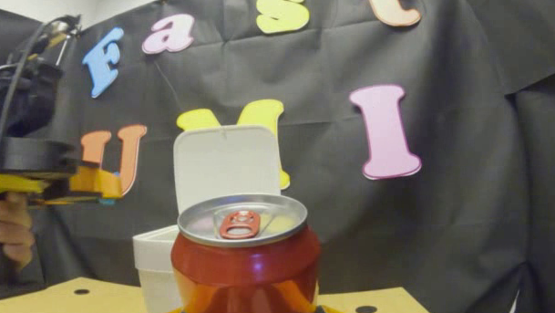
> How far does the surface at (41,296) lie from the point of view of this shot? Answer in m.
0.600
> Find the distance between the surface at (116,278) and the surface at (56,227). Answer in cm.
37.7
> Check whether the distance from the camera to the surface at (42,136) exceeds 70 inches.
No.
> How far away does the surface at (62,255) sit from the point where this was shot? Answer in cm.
88.7
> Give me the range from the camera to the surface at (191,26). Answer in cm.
101.6
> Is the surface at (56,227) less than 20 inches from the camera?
No.
